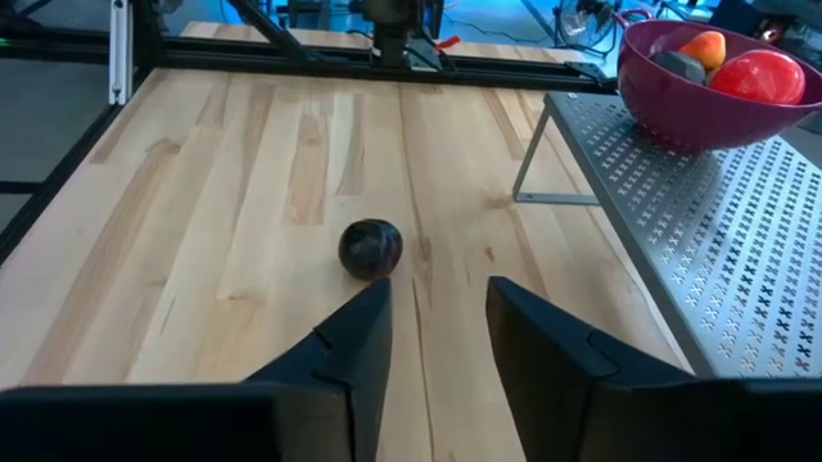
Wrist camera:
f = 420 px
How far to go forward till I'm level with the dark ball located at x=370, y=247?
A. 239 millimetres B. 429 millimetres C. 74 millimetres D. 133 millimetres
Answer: A.
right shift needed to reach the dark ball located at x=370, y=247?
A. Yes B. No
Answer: B.
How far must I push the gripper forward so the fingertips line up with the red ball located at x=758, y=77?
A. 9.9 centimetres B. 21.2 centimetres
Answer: B.
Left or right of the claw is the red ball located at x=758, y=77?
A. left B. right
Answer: B.
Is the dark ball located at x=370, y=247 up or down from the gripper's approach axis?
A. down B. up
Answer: A.
